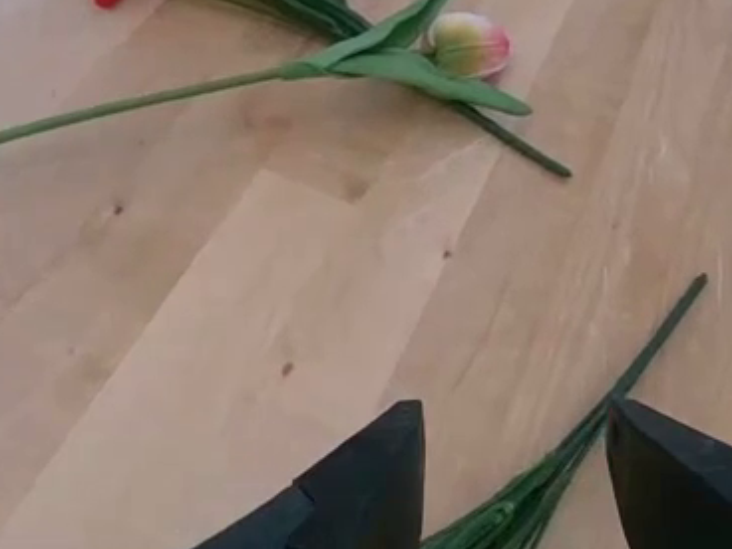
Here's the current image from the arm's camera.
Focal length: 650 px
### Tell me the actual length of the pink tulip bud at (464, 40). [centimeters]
4.3

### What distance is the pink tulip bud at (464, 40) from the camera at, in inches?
12.1

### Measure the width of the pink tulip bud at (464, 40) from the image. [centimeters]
3.0

